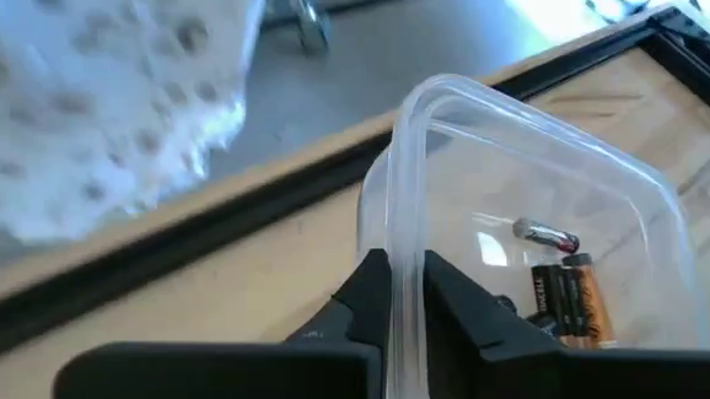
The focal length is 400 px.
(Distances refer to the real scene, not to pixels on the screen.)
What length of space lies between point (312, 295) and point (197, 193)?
87mm

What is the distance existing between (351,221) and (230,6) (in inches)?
38.81

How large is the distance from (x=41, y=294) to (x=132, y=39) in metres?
1.03

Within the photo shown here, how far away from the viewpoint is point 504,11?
6.006 ft

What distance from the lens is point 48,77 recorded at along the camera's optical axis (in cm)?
98.1

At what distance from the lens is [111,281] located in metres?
0.20

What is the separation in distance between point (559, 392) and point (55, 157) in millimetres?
1415

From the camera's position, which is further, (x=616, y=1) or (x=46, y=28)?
(x=616, y=1)

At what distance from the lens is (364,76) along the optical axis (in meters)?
1.46

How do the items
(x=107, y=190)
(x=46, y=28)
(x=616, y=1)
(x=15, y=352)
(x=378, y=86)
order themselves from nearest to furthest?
(x=15, y=352) → (x=46, y=28) → (x=107, y=190) → (x=378, y=86) → (x=616, y=1)

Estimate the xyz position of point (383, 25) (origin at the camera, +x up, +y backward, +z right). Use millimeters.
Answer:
(708, -1609, 118)

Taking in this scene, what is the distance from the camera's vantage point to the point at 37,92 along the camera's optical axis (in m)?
1.00

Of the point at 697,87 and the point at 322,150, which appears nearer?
the point at 322,150

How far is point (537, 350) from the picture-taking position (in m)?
0.06

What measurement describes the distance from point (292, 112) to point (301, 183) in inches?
44.76

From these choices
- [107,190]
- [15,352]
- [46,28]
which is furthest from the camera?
[107,190]

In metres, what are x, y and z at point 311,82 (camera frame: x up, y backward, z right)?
(0.408, -1.396, -0.152)

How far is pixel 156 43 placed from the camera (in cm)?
105.2

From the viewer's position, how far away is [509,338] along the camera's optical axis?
6.1 cm

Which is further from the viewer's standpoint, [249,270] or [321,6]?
[321,6]

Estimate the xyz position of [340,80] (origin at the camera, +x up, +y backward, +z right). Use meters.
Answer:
(0.426, -1.426, -0.050)

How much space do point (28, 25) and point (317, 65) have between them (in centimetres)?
80.9

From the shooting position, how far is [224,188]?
22.8cm
